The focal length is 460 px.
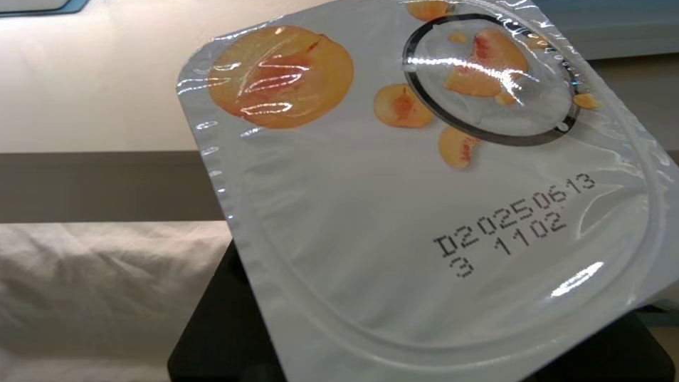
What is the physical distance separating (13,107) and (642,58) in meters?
0.661

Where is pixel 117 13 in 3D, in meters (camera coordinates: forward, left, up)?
(0.619, 0.299, 0.239)

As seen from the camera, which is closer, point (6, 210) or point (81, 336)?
point (6, 210)

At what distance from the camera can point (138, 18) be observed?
1.974 ft

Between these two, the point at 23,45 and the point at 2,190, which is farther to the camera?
the point at 23,45

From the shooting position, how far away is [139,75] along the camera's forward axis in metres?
0.496

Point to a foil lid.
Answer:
(423, 182)

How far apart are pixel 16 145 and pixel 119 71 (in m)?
0.136

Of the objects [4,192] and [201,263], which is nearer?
[4,192]

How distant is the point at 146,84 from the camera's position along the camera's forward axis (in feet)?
1.585

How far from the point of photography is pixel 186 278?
0.725 metres

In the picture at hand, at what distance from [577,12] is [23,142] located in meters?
0.550

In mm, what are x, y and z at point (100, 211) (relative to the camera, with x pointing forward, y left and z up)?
(457, 232, -19)

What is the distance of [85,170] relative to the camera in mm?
420

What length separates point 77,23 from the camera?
1.964 feet

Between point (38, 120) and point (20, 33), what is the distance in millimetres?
224

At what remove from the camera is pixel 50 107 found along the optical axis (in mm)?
456

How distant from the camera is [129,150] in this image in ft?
1.327
